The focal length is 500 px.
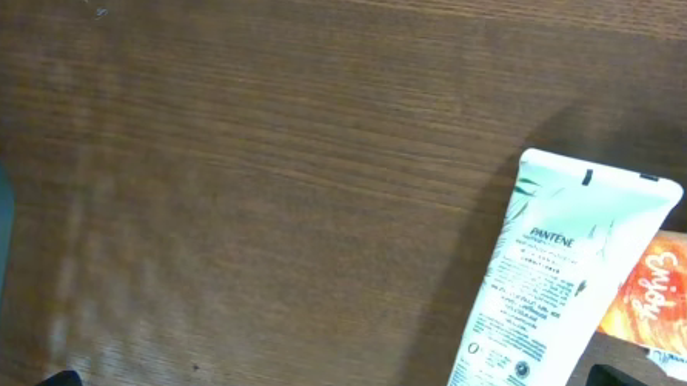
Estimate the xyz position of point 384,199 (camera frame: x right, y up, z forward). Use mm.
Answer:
(23, -4, 286)

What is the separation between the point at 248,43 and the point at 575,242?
0.21m

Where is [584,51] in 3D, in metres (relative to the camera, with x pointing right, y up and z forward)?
(0.128, 0.075, 0.270)

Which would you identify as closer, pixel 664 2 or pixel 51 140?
pixel 664 2

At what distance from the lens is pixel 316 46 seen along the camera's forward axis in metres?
0.29

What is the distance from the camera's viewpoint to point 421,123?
0.928 feet

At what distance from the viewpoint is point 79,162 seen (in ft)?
1.04

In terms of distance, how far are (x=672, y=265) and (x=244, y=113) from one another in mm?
236

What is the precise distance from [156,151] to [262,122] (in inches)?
2.76

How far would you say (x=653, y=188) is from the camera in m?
0.22

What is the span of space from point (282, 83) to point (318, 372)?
0.17 metres

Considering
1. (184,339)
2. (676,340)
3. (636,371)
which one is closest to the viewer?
(676,340)

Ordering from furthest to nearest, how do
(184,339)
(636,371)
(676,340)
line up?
1. (184,339)
2. (636,371)
3. (676,340)

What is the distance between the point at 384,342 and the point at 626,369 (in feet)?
0.43

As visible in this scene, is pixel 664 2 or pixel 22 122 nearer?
pixel 664 2

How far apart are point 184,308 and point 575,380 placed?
0.23m

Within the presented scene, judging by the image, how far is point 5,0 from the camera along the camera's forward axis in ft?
1.07

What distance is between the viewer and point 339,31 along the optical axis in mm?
291

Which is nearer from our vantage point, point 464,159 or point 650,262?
point 650,262

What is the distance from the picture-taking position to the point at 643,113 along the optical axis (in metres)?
0.27

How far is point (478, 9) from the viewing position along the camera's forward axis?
10.98 inches

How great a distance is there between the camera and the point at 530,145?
27.4 cm

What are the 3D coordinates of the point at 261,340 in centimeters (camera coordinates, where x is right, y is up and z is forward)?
(-5.0, -8.9, 29.6)
